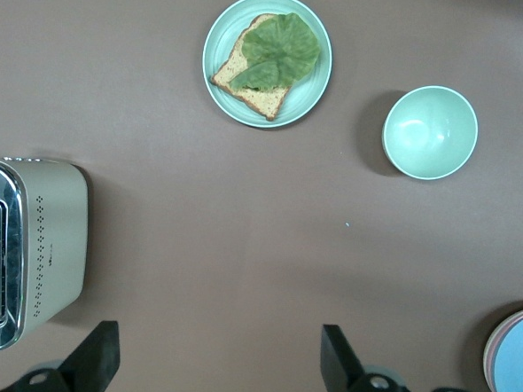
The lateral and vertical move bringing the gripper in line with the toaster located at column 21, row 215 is 26 cm to the left and 4 cm up.
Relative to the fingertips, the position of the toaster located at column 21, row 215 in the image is higher.
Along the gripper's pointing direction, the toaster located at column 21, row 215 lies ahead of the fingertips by 26 cm.
